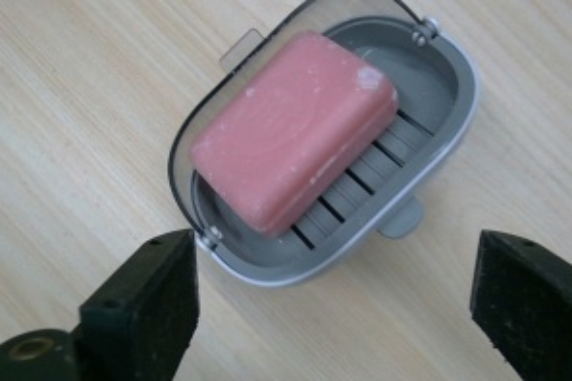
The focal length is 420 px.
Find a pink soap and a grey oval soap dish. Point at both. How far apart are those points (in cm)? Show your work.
Pink soap: at (312, 110), depth ≈ 15.9 cm
Grey oval soap dish: at (366, 204), depth ≈ 17.2 cm
Offset in the image plane ≈ 4.2 cm
Depth offset = 17.2 − 15.9 = 1.3 cm
Straight-line distance = √(offset in the image plane² + depth offset²) = √(4.2² + 1.3²) = 4.4 cm
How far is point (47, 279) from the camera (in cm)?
23.0
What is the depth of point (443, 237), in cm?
21.7
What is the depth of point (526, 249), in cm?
8.8
